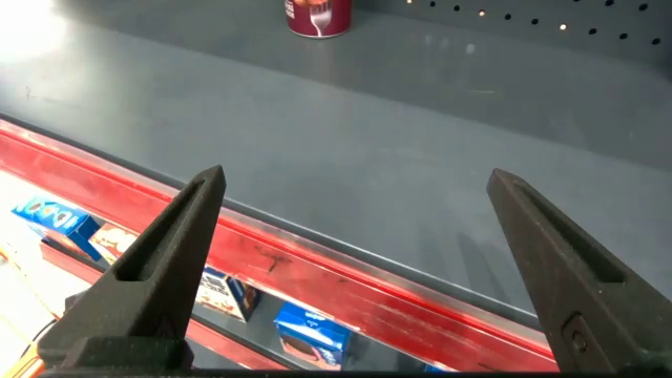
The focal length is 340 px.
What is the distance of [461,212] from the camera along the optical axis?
0.213 metres

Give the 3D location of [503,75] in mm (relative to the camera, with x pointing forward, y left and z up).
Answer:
(314, -156, 104)

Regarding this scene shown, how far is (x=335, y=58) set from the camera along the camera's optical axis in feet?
1.083

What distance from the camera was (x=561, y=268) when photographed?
8.4 cm

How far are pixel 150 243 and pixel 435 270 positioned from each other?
0.149 meters

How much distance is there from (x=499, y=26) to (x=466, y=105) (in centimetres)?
16.6

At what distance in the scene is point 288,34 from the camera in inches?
14.11

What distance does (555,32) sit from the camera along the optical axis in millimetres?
361

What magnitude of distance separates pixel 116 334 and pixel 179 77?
0.296 meters

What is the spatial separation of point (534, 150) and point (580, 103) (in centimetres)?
8.0

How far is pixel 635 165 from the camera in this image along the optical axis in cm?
24.1

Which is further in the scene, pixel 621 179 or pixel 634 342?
pixel 621 179

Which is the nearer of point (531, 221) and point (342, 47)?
point (531, 221)

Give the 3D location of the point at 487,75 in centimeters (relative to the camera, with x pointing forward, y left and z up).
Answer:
(31.3, -14.1, 10.4)

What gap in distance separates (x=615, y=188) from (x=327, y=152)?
19.8cm

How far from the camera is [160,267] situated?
7.9cm

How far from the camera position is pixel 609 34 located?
1.132 ft

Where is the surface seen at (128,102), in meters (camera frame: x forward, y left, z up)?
(0.286, 0.173, 0.072)

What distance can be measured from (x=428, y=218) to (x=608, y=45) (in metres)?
0.312

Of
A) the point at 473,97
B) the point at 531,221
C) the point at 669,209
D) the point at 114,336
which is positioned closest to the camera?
the point at 114,336

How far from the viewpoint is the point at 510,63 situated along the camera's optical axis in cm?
32.5

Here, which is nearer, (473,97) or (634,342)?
(634,342)

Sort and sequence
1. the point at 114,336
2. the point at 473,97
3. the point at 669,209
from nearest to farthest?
the point at 114,336 < the point at 669,209 < the point at 473,97
